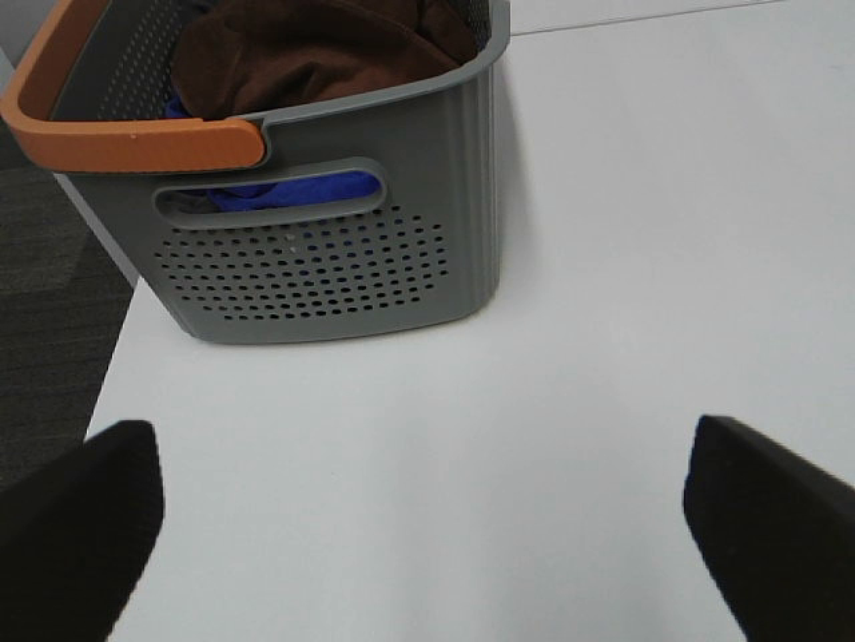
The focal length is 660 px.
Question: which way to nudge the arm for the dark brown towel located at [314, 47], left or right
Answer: Left.

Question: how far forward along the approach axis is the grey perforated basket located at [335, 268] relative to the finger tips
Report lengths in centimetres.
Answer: 27.4 cm.

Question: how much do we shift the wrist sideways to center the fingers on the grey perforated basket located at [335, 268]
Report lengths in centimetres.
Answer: Left 5.0 cm.

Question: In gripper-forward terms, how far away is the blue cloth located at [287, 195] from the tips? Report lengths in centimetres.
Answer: 24.8 cm.

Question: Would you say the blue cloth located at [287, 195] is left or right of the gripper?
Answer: Left.

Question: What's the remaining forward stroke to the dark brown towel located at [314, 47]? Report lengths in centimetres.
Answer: 41.9 cm.

